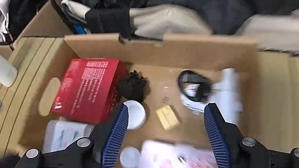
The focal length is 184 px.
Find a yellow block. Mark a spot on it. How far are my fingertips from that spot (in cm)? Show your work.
Where the fingertips would meet: pixel (167, 110), depth ≈ 12.9 cm
Yellow block: pixel (168, 117), depth ≈ 23.4 cm
Ahead = object depth - fingertip depth = 23.4 - 12.9 = 10.5 cm
Right of the fingertips ≈ 0.2 cm
Down from the fingertips ≈ 3.9 cm
Straight-line distance = √(ahead² + right² + down²) = √(10.5² + 0.2² + 3.9²) = 11.2 cm
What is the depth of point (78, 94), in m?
0.245
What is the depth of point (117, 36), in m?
0.252
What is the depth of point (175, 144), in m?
0.213
